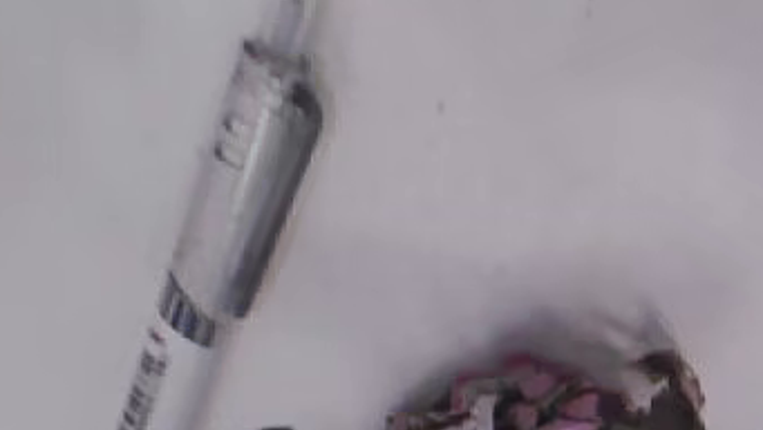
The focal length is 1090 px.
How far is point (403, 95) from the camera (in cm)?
18.2
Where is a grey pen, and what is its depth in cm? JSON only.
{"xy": [269, 124], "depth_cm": 17.3}
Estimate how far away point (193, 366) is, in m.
0.187
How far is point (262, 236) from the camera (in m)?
0.182
